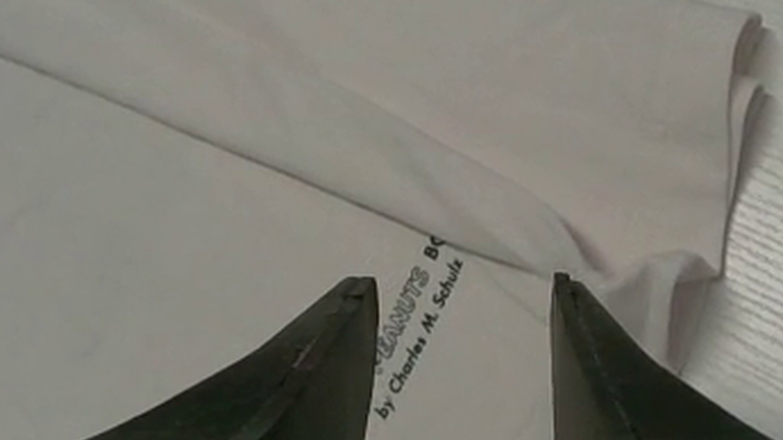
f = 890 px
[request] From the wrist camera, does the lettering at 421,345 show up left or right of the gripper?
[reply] left
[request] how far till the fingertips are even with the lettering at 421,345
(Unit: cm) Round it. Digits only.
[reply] 6
